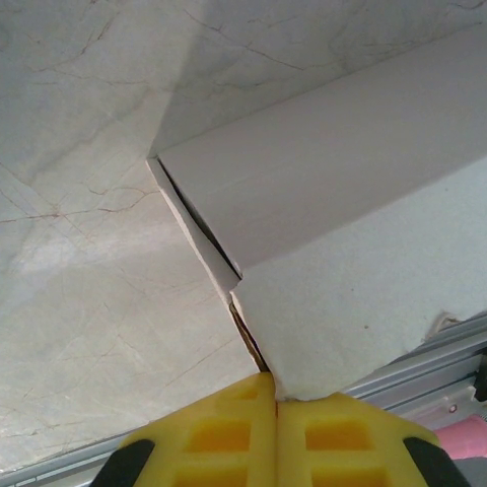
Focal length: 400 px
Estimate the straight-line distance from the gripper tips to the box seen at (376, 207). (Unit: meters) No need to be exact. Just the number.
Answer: 0.05
